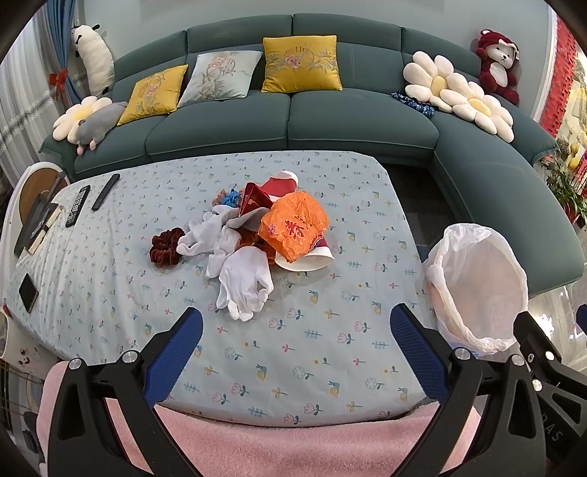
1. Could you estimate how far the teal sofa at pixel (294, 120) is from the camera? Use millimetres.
Around 876mm.
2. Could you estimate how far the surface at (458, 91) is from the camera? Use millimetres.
Around 927mm.
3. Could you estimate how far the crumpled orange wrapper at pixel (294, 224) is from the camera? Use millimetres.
Around 325mm.
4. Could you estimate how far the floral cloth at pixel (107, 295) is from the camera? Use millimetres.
Around 324mm.
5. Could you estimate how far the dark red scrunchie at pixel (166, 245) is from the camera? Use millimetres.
Around 385mm.
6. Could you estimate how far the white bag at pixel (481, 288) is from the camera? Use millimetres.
Around 405mm.
